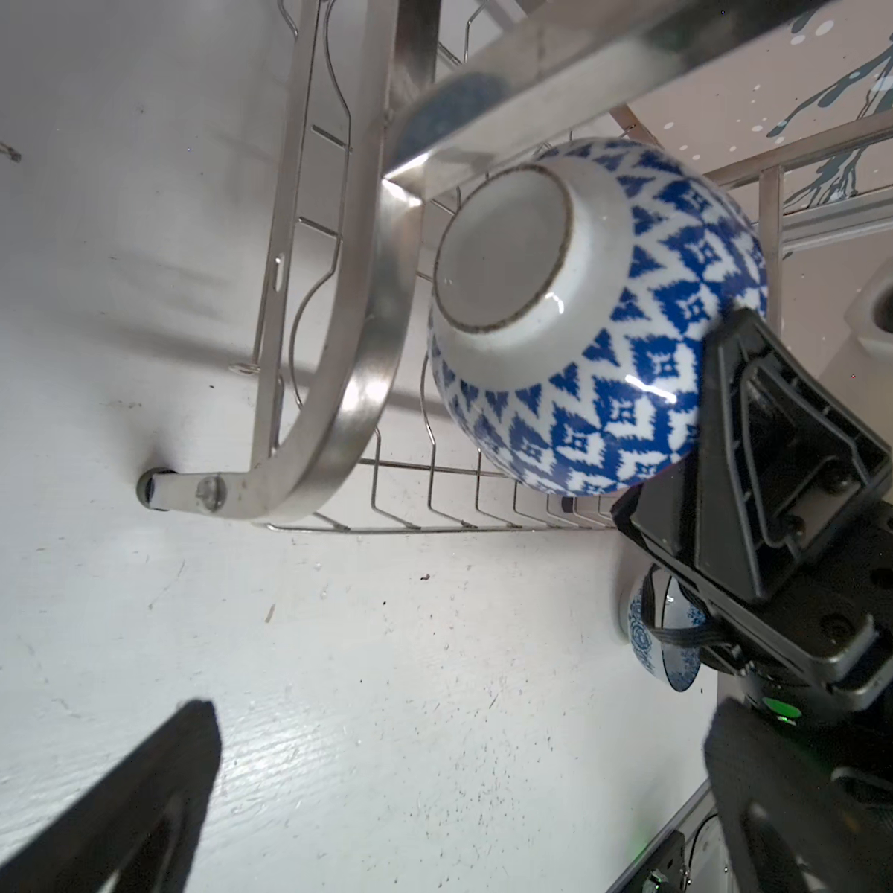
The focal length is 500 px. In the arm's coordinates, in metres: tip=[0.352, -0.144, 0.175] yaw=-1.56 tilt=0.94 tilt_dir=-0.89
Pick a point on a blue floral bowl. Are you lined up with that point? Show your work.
Blue floral bowl: pixel (598, 255)
Spot straight below the gripper: (162, 587)
Offset right in the picture ~ 0.047 m
Offset up in the picture ~ 0.096 m
Picture right, in the arm's axes = (cos(yaw), sin(yaw)) = (cos(-1.56), sin(-1.56)) = (0.011, -1.000)
Picture up, in the arm's axes = (-sin(yaw), cos(yaw)) = (1.000, 0.011)
Move = offset right * picture right + offset up * picture up = 0.047 * (0.011, -1.000) + 0.096 * (1.000, 0.011) = (0.097, -0.046) m
New position = tip + move = (0.352, -0.144) + (0.097, -0.046) = (0.449, -0.190) m
Length of the move = sqrt(0.097**2 + (-0.046)**2) = 0.107 m
Lined up (within 0.02 m)? 0.107 >= 0.02, so no
